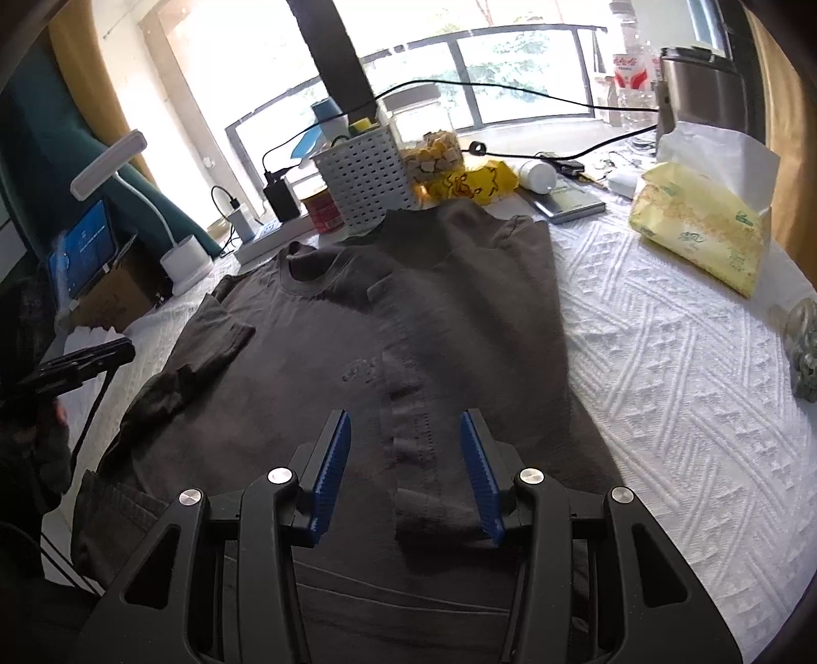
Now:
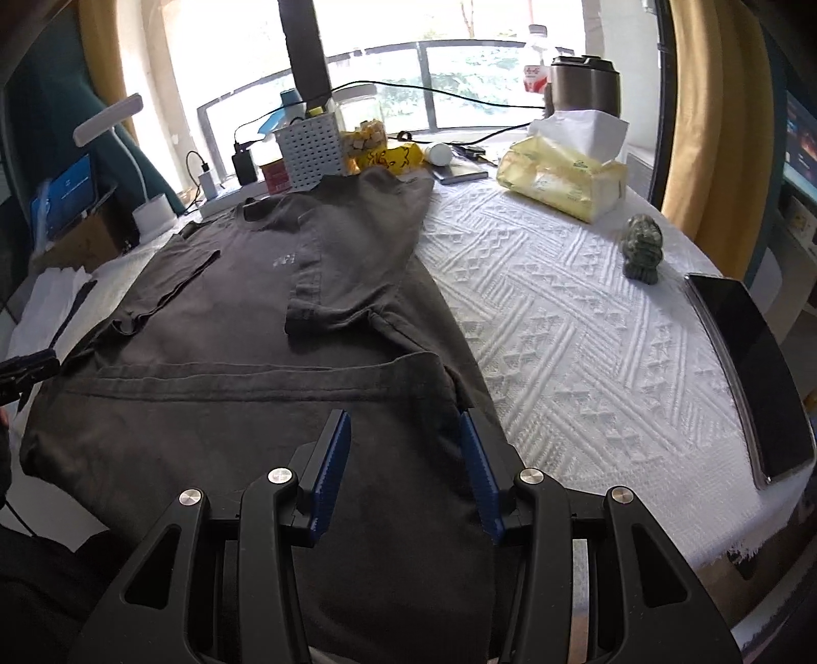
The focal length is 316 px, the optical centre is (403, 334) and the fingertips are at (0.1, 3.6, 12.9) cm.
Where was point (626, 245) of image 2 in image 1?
[801, 358]
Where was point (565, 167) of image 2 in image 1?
[719, 215]
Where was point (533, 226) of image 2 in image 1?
[695, 309]
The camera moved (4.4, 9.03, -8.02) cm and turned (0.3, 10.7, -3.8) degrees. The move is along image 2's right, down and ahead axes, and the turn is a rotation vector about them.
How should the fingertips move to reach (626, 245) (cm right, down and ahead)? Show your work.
In image 1: (801, 358)
Lens distortion: too large to triangulate
Depth ≈ 17.9 cm
Right of the camera ≈ 16.0 cm
Down from the camera ≈ -6.3 cm
Offset = (right, down, depth) - fingertips = (16.0, -6.3, 17.9) - (0.1, 3.6, 12.9) = (15.9, -9.9, 5.0) cm
Between the fingers? no
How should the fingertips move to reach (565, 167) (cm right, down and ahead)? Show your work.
In image 1: (719, 215)
Lens distortion: too large to triangulate
Depth ≈ 23.6 cm
Right of the camera ≈ 15.0 cm
Down from the camera ≈ -15.5 cm
Offset = (right, down, depth) - fingertips = (15.0, -15.5, 23.6) - (0.1, 3.6, 12.9) = (14.9, -19.1, 10.7) cm
Between the fingers? no
